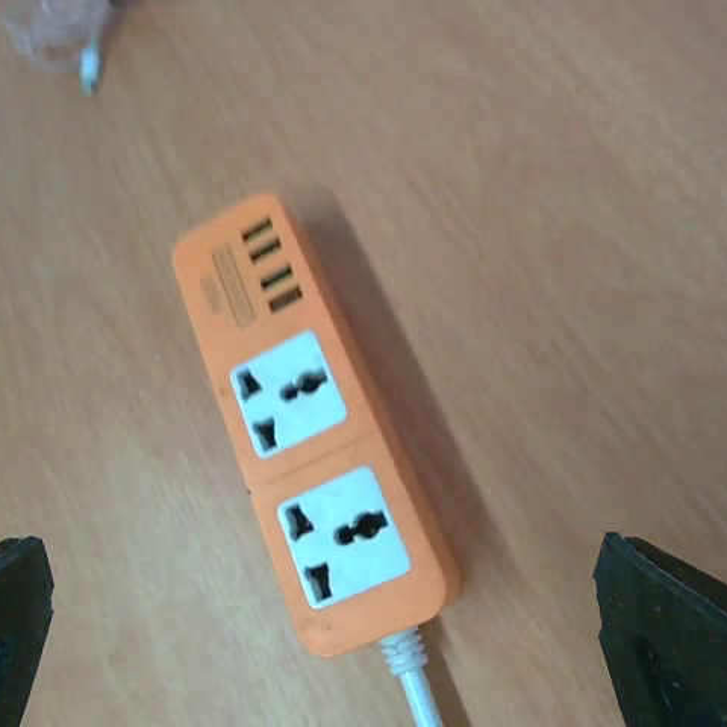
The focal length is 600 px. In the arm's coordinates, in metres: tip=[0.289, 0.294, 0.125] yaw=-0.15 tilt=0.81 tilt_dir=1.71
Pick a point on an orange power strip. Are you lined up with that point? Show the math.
Orange power strip: pixel (362, 561)
Where the gripper would land, going straight down: (405, 563)
Offset right in the image ≈ -0.013 m
Offset up in the image ≈ 0.000 m
Image right, in the arm's axes = (cos(yaw), sin(yaw)) = (cos(-0.15), sin(-0.15)) = (0.989, -0.149)
Image up, in the arm's axes = (-sin(yaw), cos(yaw)) = (0.149, 0.989)
Move = offset right × image right + offset up × image up = -0.013 × (0.989, -0.149) + 0.000 × (0.149, 0.989) = (-0.013, 0.002) m
Goal = tip + move = (0.289, 0.294) + (-0.013, 0.002) = (0.276, 0.296) m
Length of the move = √((-0.013)² + 0.002²) = 0.013 m
Lined up (within 0.02 m)? 0.013 < 0.02, so yes
